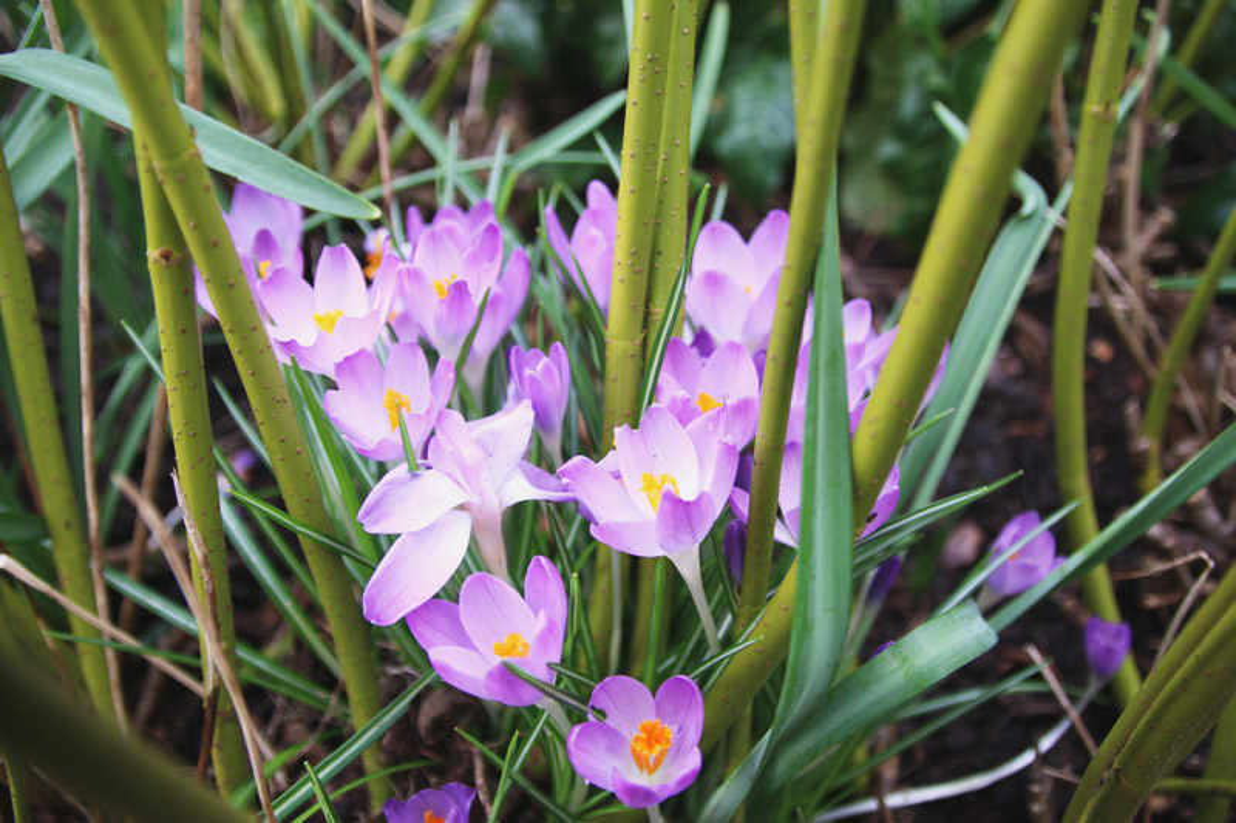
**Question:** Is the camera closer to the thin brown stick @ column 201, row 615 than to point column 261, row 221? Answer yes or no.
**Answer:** Yes.

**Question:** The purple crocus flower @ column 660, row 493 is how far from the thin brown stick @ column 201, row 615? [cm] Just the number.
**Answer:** 12.4

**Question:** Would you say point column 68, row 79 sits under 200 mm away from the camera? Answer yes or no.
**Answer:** No.

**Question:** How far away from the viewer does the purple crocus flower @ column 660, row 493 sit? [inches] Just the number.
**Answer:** 12.9

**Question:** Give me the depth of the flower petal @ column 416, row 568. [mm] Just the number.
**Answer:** 321

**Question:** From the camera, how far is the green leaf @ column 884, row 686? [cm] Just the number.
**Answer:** 33.1

